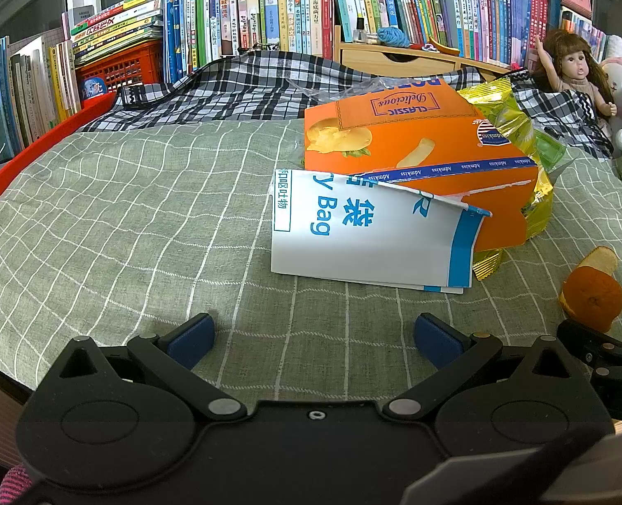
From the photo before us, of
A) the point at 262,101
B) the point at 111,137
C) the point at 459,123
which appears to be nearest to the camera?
the point at 459,123

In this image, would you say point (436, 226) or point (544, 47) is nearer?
point (436, 226)

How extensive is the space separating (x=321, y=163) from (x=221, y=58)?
1.718 ft

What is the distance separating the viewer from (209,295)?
0.548ft

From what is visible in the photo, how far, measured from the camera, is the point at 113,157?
283mm

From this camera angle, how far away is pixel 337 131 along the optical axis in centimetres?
18.4

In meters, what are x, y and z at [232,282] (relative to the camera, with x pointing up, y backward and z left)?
(-0.017, -0.174, 0.046)

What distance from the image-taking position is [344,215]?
164 mm

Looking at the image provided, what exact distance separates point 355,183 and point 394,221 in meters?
0.030

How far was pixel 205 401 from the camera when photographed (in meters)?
0.061

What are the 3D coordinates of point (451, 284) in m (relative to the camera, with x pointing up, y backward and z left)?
(-0.019, -0.165, -0.082)

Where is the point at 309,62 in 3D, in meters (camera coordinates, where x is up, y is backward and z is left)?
(0.364, -0.510, 0.004)

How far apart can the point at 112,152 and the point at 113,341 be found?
0.245 m

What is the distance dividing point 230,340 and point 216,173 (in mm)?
168

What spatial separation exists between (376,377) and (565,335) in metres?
0.117

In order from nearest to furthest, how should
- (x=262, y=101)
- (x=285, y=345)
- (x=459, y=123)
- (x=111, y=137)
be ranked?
(x=285, y=345)
(x=459, y=123)
(x=111, y=137)
(x=262, y=101)

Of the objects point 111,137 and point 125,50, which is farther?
point 125,50

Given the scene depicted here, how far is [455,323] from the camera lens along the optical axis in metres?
0.150

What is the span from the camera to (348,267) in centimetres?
17.2

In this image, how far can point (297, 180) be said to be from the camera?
0.157m

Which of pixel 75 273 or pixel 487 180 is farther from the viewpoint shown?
pixel 75 273

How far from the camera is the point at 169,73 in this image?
51.5cm

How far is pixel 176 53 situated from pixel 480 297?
0.662 metres
